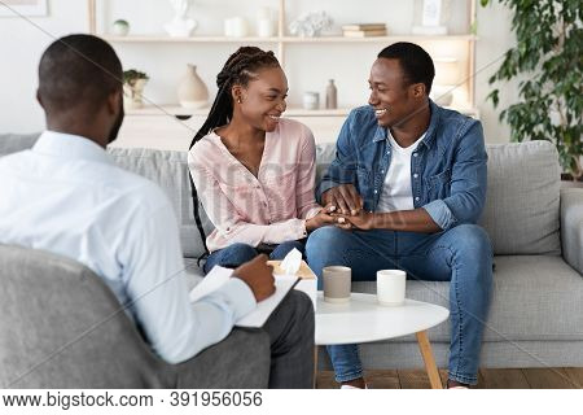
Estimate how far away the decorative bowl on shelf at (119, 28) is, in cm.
905.0
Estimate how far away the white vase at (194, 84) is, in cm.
905.0
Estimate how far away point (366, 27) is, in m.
8.895
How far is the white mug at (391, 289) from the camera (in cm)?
401.6
